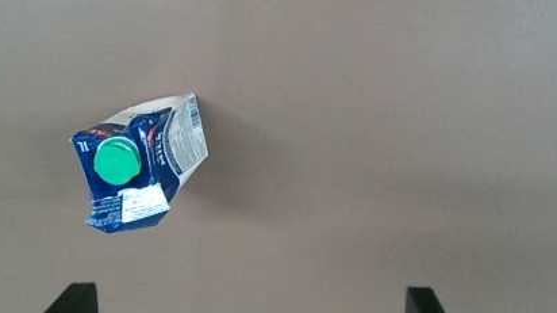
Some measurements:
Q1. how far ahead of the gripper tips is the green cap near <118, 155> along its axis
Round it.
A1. The green cap near <118, 155>: 0.22 meters.

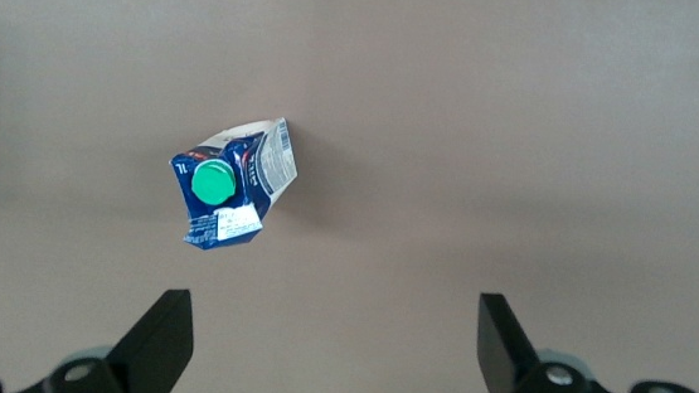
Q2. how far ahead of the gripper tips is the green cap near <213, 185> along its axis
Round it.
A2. The green cap near <213, 185>: 0.21 meters.

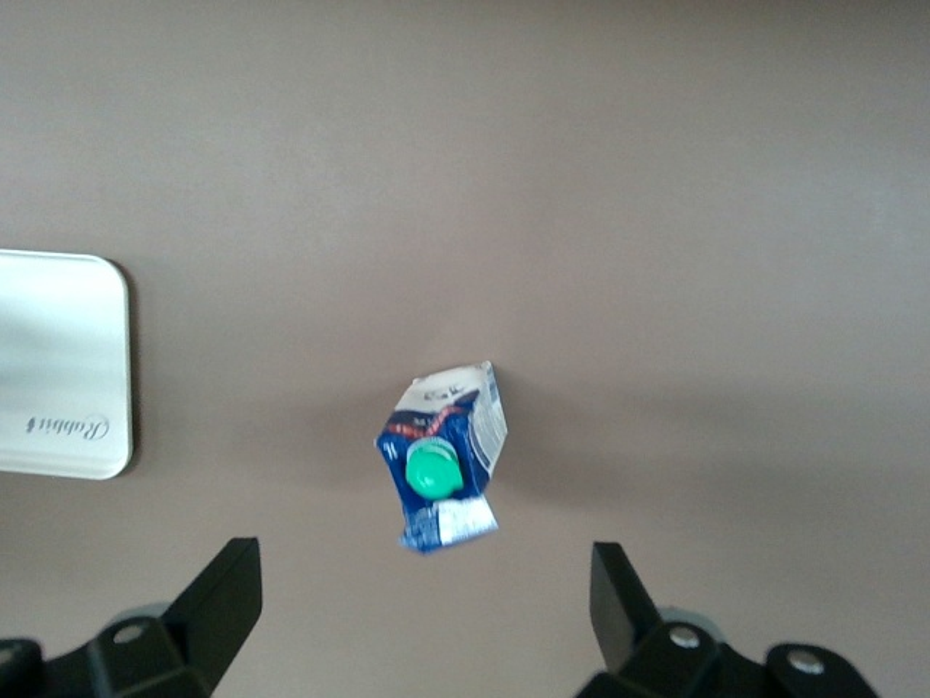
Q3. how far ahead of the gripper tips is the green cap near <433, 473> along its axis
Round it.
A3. The green cap near <433, 473>: 0.17 meters.

